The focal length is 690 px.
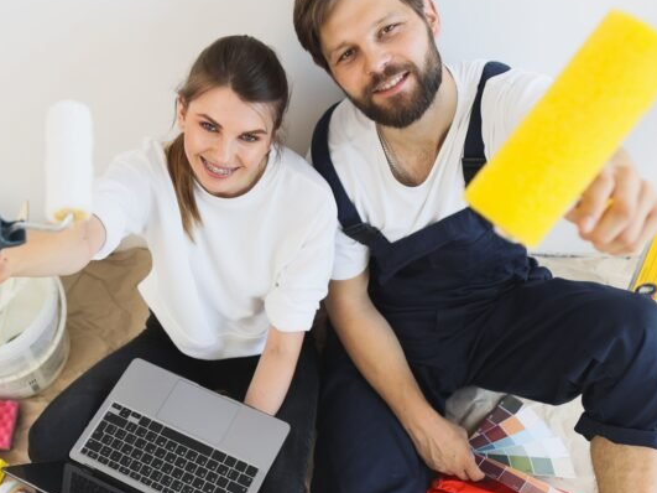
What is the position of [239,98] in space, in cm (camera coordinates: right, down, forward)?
(-15, -24, 111)

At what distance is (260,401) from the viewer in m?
1.35

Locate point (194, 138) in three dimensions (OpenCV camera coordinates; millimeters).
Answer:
(-226, -182, 1138)

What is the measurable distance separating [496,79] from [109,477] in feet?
3.38

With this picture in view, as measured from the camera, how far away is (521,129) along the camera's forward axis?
2.84ft

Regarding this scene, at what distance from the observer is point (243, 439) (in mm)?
1300

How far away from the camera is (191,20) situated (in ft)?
4.46

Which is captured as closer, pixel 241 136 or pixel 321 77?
pixel 241 136

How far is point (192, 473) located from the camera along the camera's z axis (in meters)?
1.26

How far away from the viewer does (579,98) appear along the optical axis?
2.82ft

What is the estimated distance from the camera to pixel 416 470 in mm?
1442

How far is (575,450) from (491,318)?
41cm

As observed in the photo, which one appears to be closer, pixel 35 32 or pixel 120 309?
pixel 35 32

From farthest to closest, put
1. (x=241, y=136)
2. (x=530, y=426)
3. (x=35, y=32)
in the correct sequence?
(x=530, y=426) → (x=35, y=32) → (x=241, y=136)

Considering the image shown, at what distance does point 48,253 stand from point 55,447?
0.42 metres

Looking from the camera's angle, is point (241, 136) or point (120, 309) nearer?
point (241, 136)

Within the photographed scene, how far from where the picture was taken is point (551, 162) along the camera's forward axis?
83cm

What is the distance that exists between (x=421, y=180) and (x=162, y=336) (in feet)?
2.12

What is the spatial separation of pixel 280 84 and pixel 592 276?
1.18 meters

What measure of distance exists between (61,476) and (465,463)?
82cm

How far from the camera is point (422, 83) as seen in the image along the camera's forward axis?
1.20 meters

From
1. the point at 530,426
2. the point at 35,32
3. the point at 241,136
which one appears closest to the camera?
the point at 241,136

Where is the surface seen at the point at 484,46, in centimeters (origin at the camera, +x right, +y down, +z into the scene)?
(33, -43, 150)
